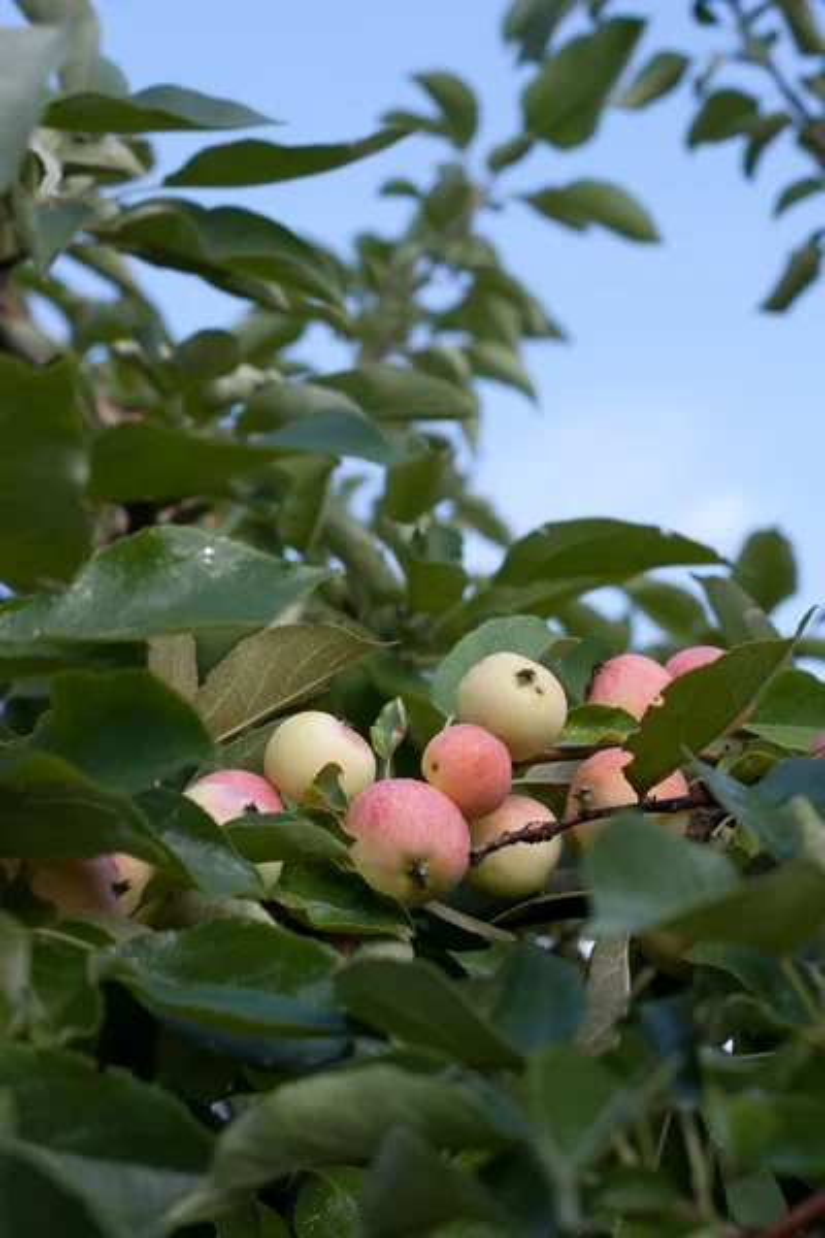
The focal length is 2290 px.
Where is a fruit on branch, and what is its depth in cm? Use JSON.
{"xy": [409, 840], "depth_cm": 76.1}
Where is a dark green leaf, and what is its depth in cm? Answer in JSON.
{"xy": [232, 985], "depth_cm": 65.9}
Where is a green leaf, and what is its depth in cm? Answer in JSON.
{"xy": [355, 1123], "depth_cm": 56.8}
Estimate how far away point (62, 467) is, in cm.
61.8
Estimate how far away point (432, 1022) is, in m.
0.597
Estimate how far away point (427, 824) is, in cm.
76.7
